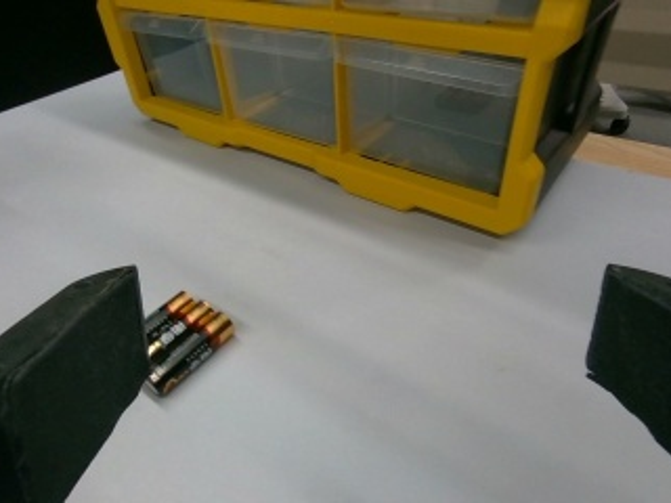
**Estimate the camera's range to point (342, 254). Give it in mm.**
283 millimeters

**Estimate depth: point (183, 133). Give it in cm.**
43 centimeters

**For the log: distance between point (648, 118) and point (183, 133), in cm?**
188 centimeters

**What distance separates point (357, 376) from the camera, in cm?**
21 centimeters

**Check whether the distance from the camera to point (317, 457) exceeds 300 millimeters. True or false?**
false

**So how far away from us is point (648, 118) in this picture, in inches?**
67 inches

